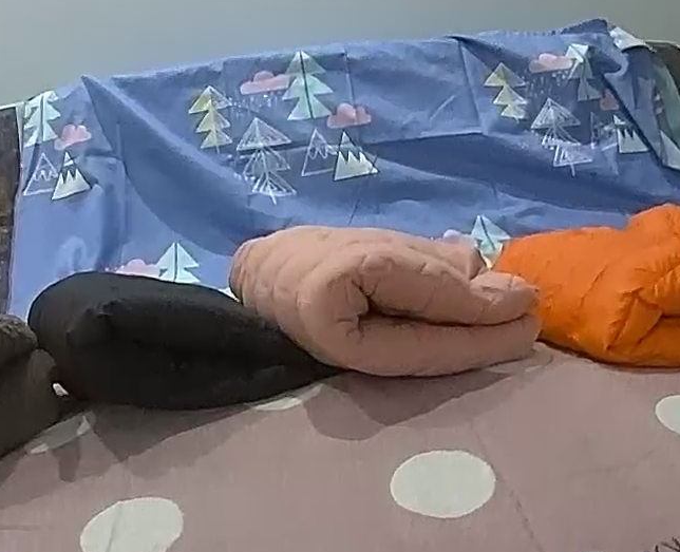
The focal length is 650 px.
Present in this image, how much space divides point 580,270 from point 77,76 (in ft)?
4.00

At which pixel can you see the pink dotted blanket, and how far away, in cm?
(295, 510), 38.9 cm

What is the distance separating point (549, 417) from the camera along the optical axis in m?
0.46

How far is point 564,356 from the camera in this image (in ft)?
1.82

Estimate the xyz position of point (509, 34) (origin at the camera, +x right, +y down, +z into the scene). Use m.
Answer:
(0.372, -0.537, 1.325)

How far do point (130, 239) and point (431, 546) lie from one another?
1.00 metres

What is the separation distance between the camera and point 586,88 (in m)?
1.28

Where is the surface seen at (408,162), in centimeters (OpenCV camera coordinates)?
(13.4, -22.5, 126.1)

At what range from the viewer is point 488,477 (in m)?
0.40

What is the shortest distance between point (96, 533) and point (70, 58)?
128.5 cm

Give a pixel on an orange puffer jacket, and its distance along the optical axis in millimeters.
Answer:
[654,288], 511 millimeters

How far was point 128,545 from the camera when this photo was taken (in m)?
0.36

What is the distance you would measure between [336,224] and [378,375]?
720mm

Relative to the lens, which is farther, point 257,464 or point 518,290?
point 518,290

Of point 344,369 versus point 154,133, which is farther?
point 154,133

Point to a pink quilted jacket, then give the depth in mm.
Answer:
(390,315), 535 mm

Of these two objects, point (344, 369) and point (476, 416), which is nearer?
point (476, 416)

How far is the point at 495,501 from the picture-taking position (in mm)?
377

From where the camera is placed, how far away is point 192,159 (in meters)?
1.23

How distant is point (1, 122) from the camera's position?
49.54 inches
